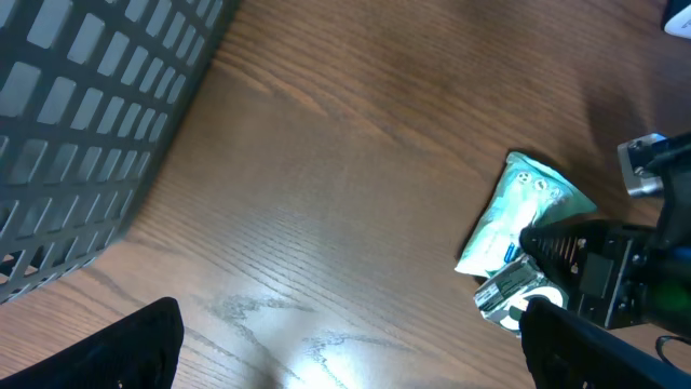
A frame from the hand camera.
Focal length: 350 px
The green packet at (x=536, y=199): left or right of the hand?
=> It's right for the green packet at (x=536, y=199).
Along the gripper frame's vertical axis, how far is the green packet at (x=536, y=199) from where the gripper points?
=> Shift 67 mm down.
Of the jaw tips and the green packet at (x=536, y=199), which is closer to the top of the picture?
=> The green packet at (x=536, y=199) is nearer the top of the picture than the jaw tips.
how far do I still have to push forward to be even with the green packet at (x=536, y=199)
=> Approximately 207 mm.
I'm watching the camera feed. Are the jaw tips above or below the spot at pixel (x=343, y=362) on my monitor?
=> The jaw tips appear above the spot at pixel (x=343, y=362) in the image.
